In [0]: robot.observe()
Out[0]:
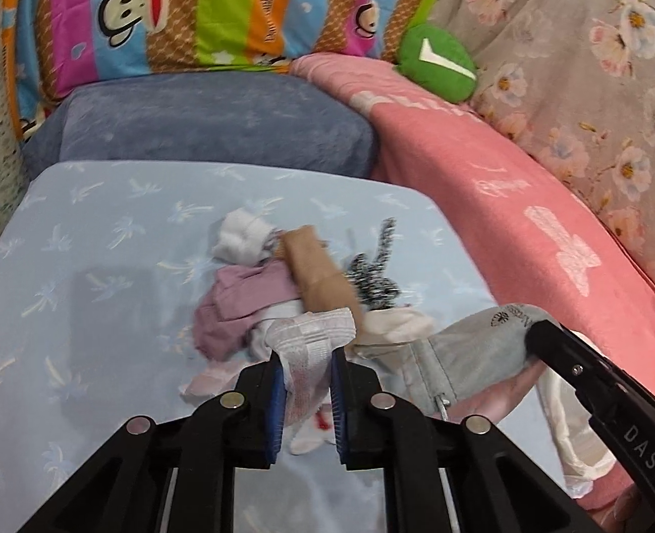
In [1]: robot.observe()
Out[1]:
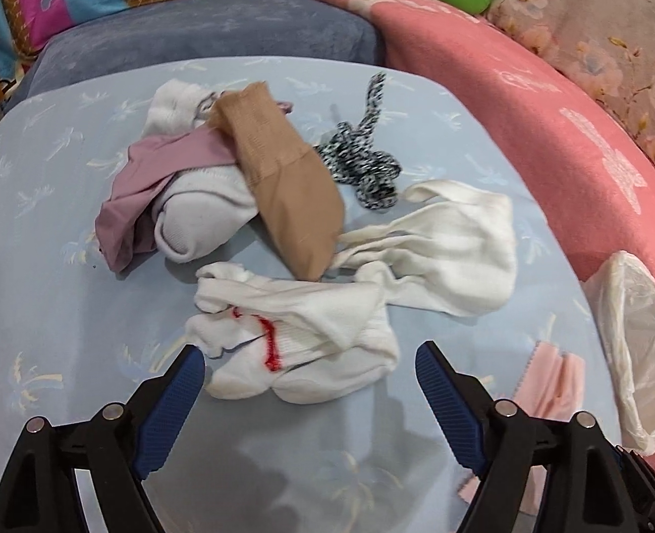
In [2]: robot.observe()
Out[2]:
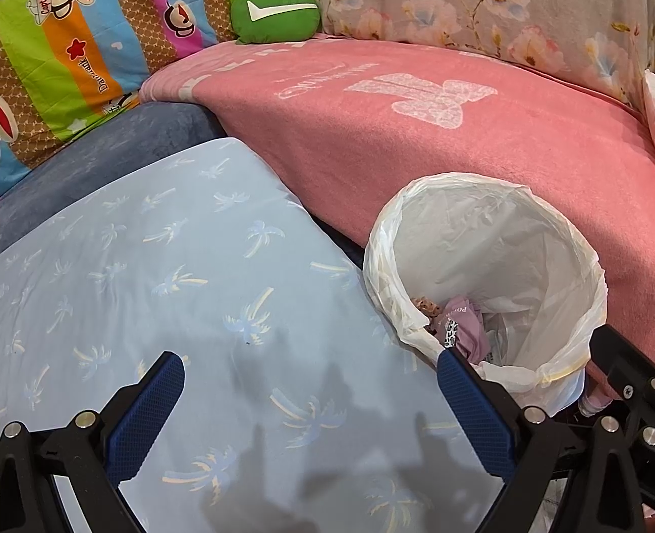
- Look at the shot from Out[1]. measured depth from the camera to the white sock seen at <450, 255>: 16.1 centimetres
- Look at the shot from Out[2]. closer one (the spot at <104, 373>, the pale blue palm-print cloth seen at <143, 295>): the spot at <104, 373>
